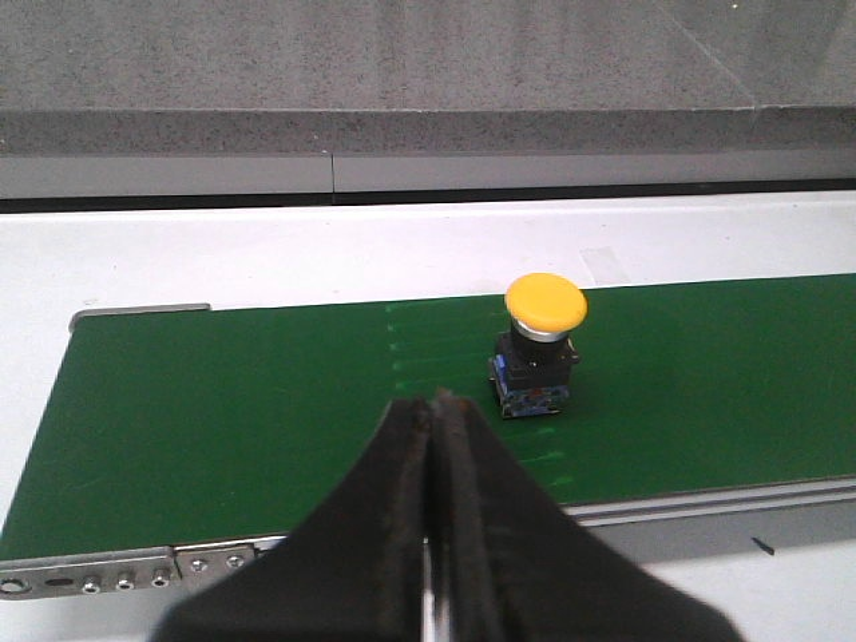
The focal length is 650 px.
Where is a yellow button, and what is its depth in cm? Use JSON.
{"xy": [545, 301], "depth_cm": 31.0}
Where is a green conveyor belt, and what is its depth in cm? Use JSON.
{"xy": [194, 427], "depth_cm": 33.3}
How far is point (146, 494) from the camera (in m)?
0.30
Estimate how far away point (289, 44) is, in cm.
62.1
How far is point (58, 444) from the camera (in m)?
0.32
